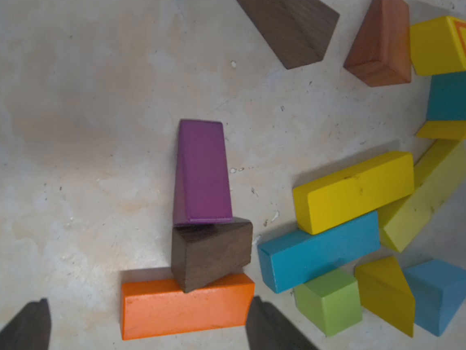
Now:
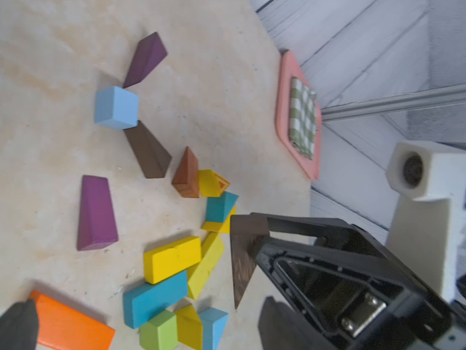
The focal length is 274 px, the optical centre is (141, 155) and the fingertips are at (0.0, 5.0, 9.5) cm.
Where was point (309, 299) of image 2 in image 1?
out of view
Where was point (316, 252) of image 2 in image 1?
out of view
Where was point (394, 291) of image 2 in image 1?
out of view
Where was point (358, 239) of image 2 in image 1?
out of view
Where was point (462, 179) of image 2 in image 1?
out of view
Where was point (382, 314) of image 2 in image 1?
out of view
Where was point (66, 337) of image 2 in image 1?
[184, 318]
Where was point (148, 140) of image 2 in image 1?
out of view
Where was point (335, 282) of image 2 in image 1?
out of view
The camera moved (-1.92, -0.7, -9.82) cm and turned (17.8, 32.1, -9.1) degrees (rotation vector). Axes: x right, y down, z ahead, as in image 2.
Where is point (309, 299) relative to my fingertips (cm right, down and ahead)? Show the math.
In image 1: out of view, so can't triangulate
Depth ≈ 17.1 cm
Right of the camera ≈ 10.5 cm
Down from the camera ≈ 8.4 cm
From the fingertips = (right, down, depth) − fingertips = (10.5, 8.4, 17.1) − (0.0, 5.0, 9.5) = (10.5, 3.4, 7.6) cm
Would the fingertips close on that exact spot? no
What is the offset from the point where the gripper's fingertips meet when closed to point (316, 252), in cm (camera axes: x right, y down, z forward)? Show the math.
In image 1: out of view, so can't triangulate
Depth ≈ 16.1 cm
Right of the camera ≈ 10.3 cm
Down from the camera ≈ 5.3 cm
From the fingertips = (right, down, depth) − fingertips = (10.3, 5.3, 16.1) − (0.0, 5.0, 9.5) = (10.3, 0.3, 6.6) cm
Would the fingertips close on that exact spot? no
